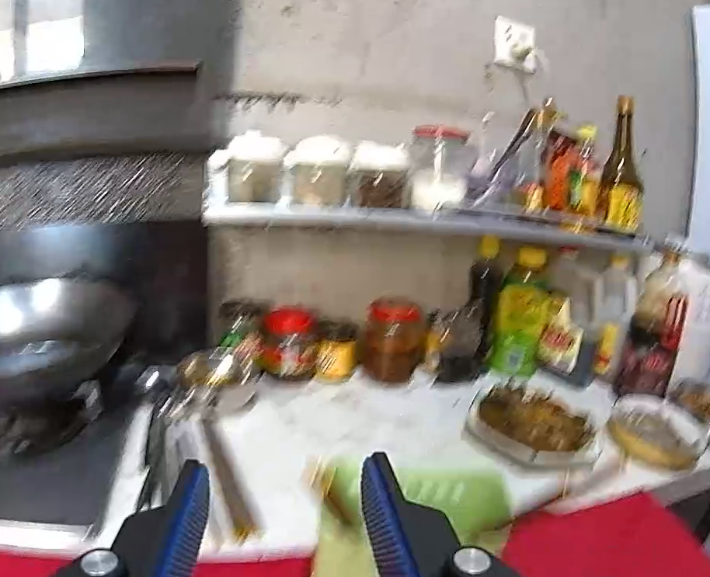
What is the depth value of point (345,13) (inches)? Round it. -> 27 in.
Can you tell how far point (67,359) is from the camera (inches)? Round it. -> 17 in.
What depth does the camera see point (393,560) at (inches)? Round it. -> 3 in.
Report the depth value at point (185,507). Report lengths in inches. Round it. -> 4 in.
So how far away from us is point (64,185) in this picture (inches)? Round it. -> 26 in.
How far back from the lens is point (518,376) (inches)? Round it. -> 34 in.
Measure the straight-line distance from point (314,429) to point (64,185). Report lengths in inches. Round it. -> 22 in.
